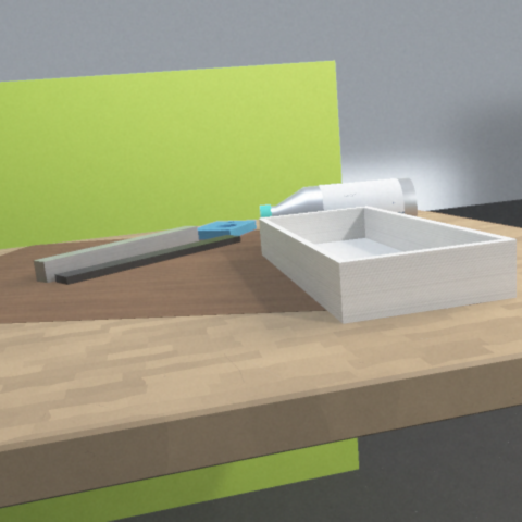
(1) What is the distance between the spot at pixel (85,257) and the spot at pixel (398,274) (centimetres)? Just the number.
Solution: 36.3
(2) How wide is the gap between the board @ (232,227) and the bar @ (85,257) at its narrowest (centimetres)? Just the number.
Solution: 1.9
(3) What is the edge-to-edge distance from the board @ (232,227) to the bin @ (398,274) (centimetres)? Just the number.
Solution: 13.4
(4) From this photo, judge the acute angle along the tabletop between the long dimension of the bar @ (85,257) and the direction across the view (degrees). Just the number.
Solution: 51
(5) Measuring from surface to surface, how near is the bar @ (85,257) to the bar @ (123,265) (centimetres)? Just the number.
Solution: 0.6
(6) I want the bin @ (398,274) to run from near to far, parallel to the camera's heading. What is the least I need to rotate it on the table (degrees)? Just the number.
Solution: 10
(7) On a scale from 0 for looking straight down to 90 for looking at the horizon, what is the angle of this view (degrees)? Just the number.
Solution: 78
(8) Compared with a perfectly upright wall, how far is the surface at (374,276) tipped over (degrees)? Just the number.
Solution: 0
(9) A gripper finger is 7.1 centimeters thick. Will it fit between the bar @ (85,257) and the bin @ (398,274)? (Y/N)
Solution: Y.
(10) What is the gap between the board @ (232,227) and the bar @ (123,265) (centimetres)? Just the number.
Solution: 1.3
